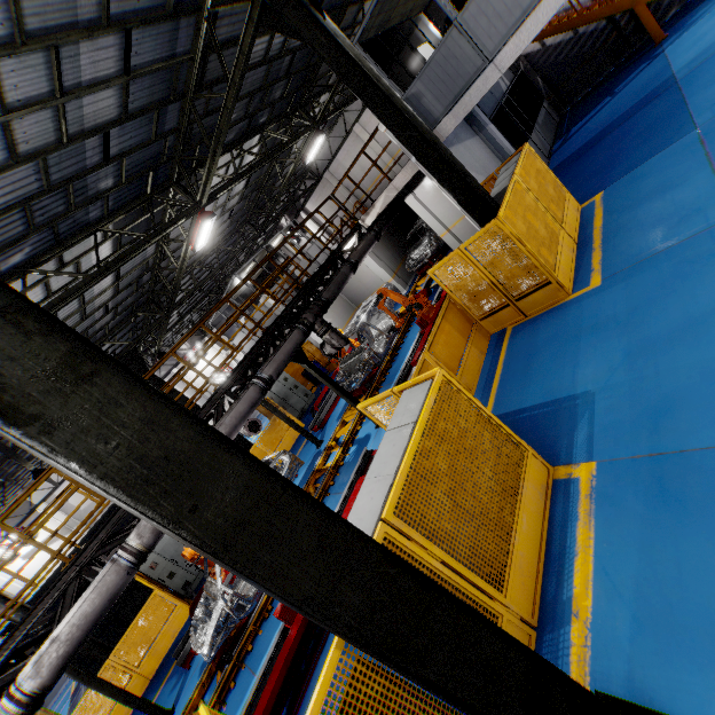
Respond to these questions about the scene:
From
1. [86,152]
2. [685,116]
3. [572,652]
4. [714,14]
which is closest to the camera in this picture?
[572,652]

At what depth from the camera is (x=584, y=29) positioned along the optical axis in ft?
51.8

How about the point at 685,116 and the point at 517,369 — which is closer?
the point at 517,369

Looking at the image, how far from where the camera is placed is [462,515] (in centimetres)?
398

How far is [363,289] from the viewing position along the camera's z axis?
67.1ft

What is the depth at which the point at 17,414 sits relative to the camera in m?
1.35

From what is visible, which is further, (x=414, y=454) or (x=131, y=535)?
(x=131, y=535)

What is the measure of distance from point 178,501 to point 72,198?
9336 millimetres

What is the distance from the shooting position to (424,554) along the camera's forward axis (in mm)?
3528

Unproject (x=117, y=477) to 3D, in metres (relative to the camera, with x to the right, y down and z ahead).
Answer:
(-0.95, 0.47, 1.45)

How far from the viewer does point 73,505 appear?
80.2ft

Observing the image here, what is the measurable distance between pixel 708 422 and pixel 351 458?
814 centimetres

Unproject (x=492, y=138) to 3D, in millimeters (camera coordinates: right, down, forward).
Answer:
(4731, -7690, 12874)

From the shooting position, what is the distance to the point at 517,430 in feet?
20.1

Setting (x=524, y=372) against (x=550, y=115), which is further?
(x=550, y=115)

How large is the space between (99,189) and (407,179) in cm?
830

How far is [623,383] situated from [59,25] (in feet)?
31.4

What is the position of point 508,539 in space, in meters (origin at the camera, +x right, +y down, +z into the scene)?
(1.74, 2.09, 4.22)

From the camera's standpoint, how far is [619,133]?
11.0 metres

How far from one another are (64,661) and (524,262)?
10216 mm

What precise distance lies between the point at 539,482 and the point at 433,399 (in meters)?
1.96

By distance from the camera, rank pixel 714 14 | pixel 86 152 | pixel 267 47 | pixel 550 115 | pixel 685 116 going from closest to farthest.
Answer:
pixel 86 152 < pixel 685 116 < pixel 267 47 < pixel 714 14 < pixel 550 115

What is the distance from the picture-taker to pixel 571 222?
900cm
